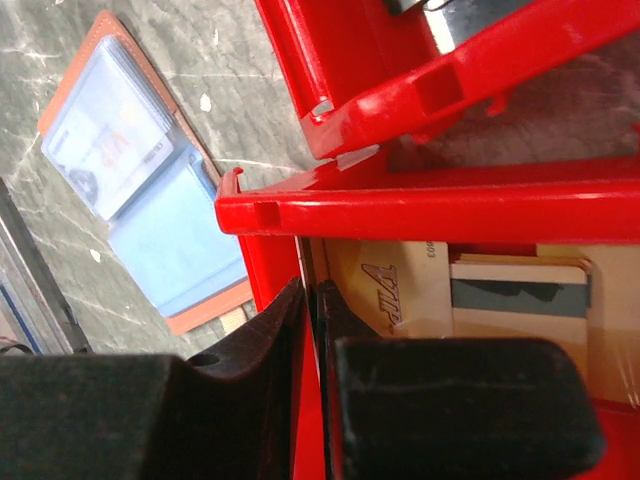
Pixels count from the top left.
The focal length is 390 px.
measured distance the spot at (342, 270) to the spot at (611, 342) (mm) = 100
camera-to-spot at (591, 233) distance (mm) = 65
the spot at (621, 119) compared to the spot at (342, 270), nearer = spot at (621, 119)
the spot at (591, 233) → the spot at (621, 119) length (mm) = 81
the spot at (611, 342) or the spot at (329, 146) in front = spot at (329, 146)
